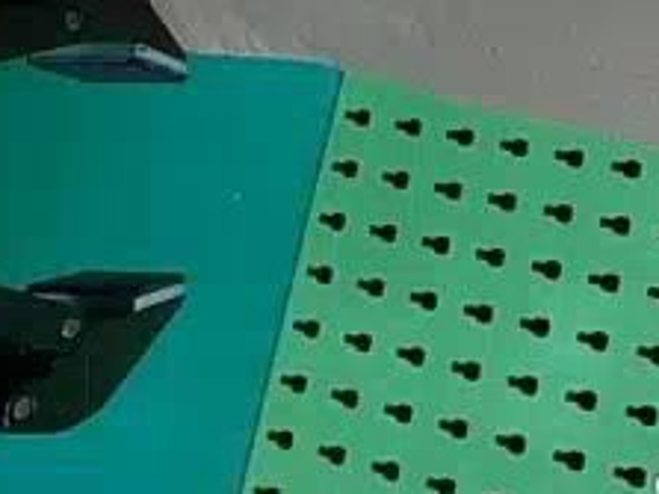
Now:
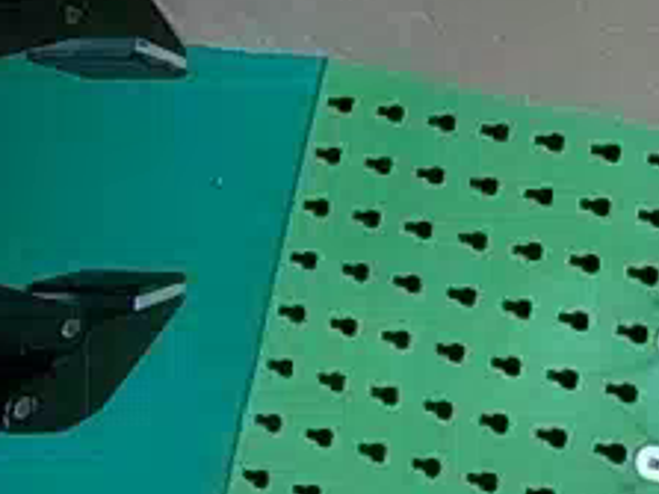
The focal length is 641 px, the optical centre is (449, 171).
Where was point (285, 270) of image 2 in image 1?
[300, 285]
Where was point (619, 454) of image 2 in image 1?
[638, 478]
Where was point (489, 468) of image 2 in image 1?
[505, 490]
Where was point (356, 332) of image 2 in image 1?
[370, 348]
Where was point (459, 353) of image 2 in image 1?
[475, 371]
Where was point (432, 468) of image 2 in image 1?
[447, 489]
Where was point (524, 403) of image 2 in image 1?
[541, 424]
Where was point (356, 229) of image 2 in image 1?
[372, 243]
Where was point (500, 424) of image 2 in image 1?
[517, 445]
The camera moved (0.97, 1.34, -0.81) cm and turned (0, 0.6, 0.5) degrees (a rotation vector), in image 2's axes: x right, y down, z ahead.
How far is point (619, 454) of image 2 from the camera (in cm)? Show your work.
In image 1: (638, 478)
Lens distortion: small
With the camera's turn undone = (638, 478) rotated by (0, -0.6, -0.5) degrees = (633, 475)
Parallax in y = 475 - 454 = 21 px
Pixels from centre = 475 - 171 = 304 px
Depth = (focal length * move down - pixels from centre * move ahead) / parallax = (641 * 1.34 - 304 * (-0.81)) / 21 = (858.94 - (-246.24)) / 21 = 1105.18 / 21 = 52.6 cm
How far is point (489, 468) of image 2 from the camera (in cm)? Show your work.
In image 1: (505, 490)
Lens distortion: small
With the camera's turn undone = (505, 490) rotated by (0, -0.6, -0.5) degrees = (501, 489)
Parallax in y = 489 - 468 = 21 px
Pixels from centre = 489 - 171 = 318 px
Depth = (focal length * move down - pixels from centre * move ahead) / parallax = (641 * 1.34 - 318 * (-0.81)) / 21 = (858.94 - (-257.58)) / 21 = 1116.52 / 21 = 53.2 cm
